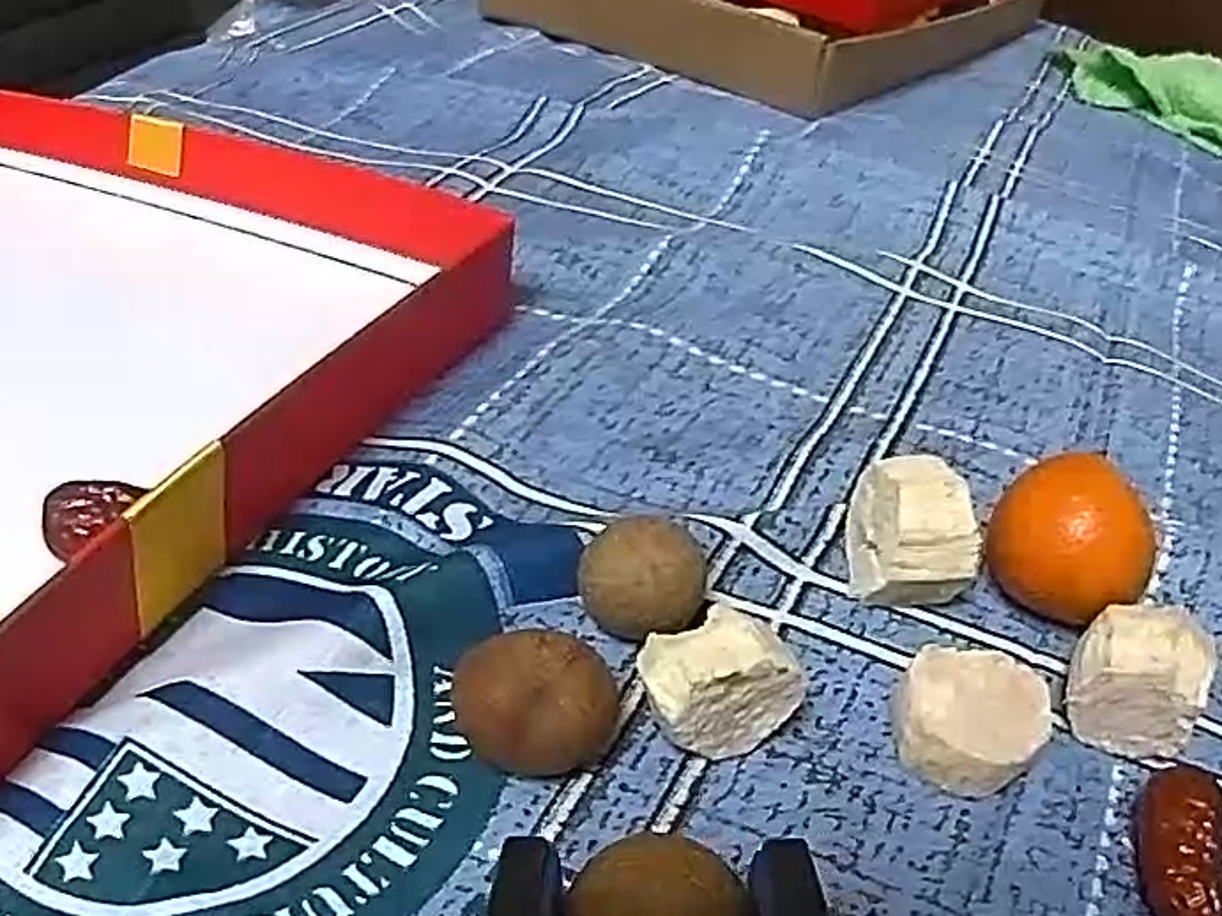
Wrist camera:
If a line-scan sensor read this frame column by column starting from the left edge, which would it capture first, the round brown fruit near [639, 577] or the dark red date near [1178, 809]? the round brown fruit
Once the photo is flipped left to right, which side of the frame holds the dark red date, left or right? left
